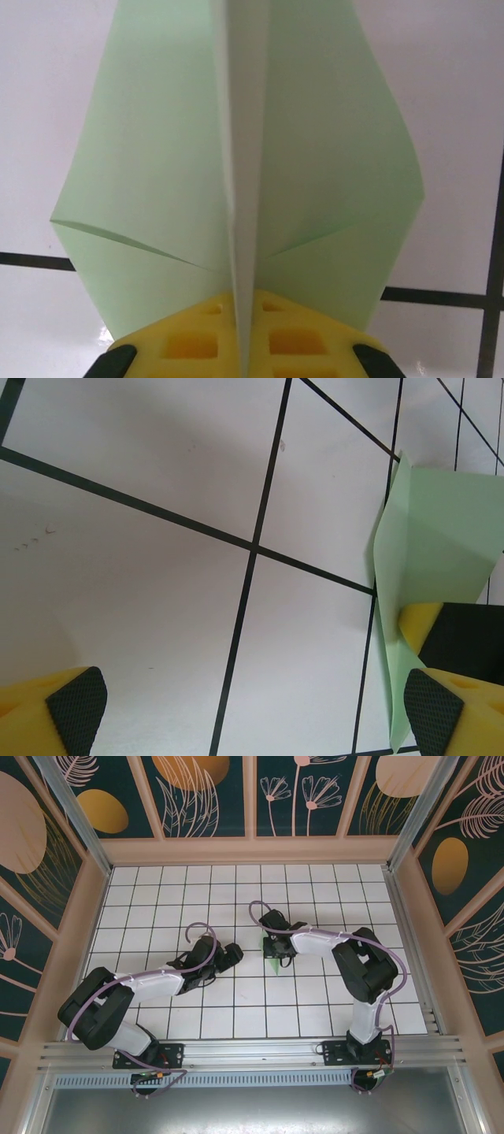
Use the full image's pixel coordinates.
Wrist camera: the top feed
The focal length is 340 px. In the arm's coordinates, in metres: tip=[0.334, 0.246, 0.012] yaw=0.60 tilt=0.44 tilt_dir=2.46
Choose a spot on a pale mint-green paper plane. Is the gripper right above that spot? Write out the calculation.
Pale mint-green paper plane: pixel (322, 164)
Spot straight below the gripper: (244, 305)
Error right in the image ≈ 0.022 m
Error up in the image ≈ 0.039 m
Image right, in the arm's axes = (cos(yaw), sin(yaw)) = (cos(0.60), sin(0.60)) = (0.825, 0.565)
Image up, in the arm's axes = (-sin(yaw), cos(yaw)) = (-0.565, 0.825)
Move = error right · image right + error up · image up = 0.022 · (0.825, 0.565) + 0.039 · (-0.565, 0.825) = (-0.004, 0.045) m
New position = tip + move = (0.334, 0.246) + (-0.004, 0.045) = (0.330, 0.291) m
Length of the move = √((-0.004)² + 0.045²) = 0.045 m
Lined up (within 0.02 m)? 0.045 ≥ 0.02, so no
